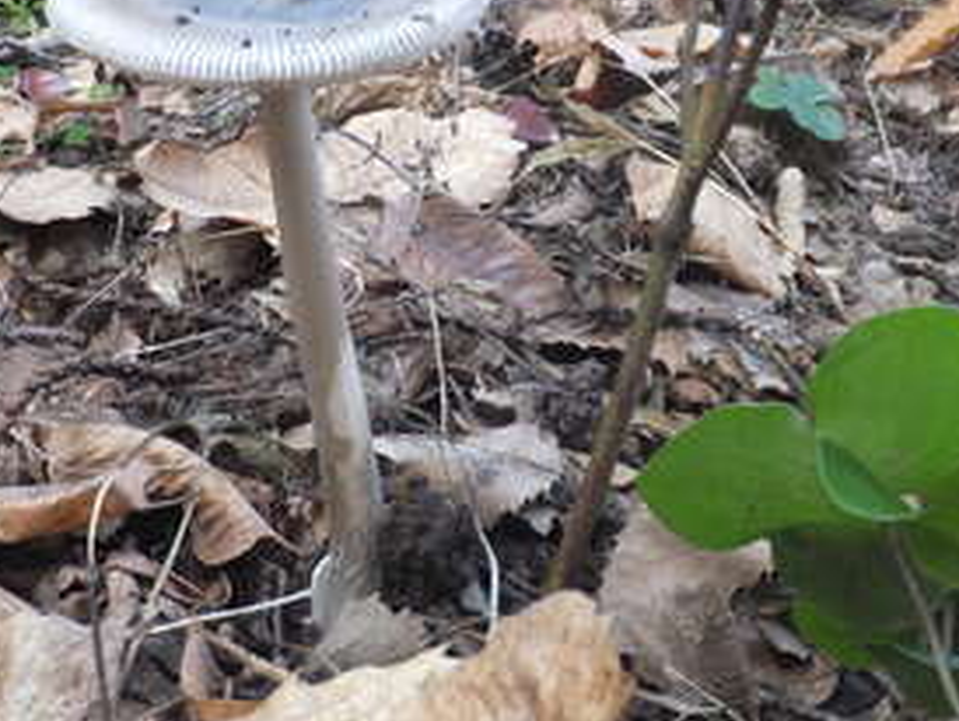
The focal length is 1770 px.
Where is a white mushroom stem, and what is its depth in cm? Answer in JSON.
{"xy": [323, 351], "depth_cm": 31.5}
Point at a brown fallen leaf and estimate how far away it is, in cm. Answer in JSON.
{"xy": [159, 481], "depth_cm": 33.2}
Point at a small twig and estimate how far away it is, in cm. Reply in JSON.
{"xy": [99, 607], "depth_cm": 31.1}
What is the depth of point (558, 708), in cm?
22.3
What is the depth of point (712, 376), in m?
0.37
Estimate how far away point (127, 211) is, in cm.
42.7
